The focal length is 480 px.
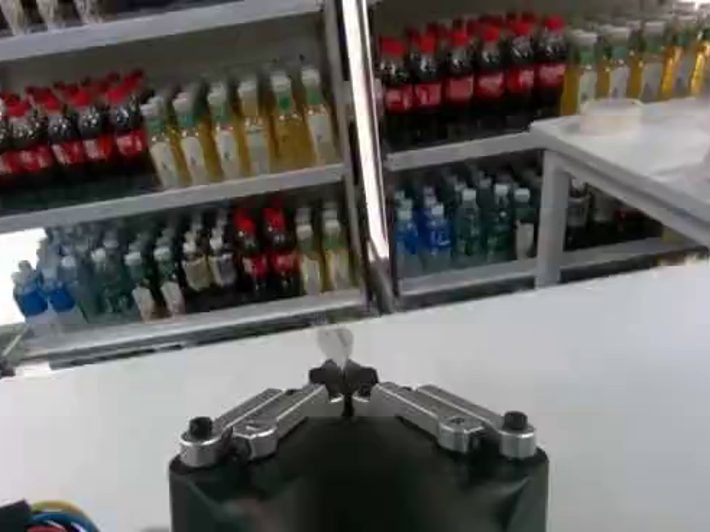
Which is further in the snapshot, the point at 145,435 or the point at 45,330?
the point at 45,330

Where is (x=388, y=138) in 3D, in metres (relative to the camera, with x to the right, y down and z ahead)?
(0.075, -0.296, 1.122)

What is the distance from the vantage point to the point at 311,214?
1.268m

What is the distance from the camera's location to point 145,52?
1.247m

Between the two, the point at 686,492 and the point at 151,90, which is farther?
the point at 151,90

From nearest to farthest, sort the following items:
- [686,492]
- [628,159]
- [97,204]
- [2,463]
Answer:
[686,492] < [2,463] < [628,159] < [97,204]

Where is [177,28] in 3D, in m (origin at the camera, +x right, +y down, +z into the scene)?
(-0.357, -0.476, 0.944)

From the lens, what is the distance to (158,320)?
3.936 ft

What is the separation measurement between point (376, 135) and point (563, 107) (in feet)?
1.588

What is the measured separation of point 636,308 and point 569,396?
12.6cm

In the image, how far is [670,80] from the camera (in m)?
1.123

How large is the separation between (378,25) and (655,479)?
1242 millimetres

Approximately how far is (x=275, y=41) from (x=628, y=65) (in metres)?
0.866

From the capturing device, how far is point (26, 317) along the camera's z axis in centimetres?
116.9

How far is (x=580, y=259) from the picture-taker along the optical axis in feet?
4.020

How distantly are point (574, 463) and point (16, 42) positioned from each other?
3.838 feet

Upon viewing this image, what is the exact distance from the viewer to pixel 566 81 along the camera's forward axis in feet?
3.668

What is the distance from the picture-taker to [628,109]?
0.844 metres

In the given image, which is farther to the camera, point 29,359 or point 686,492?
point 29,359

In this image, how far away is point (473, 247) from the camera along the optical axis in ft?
4.057

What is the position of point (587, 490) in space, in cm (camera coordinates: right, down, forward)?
(12.6, 12.2, 26.1)

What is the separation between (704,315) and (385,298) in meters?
0.782

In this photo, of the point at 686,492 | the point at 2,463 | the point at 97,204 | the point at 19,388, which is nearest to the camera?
the point at 686,492
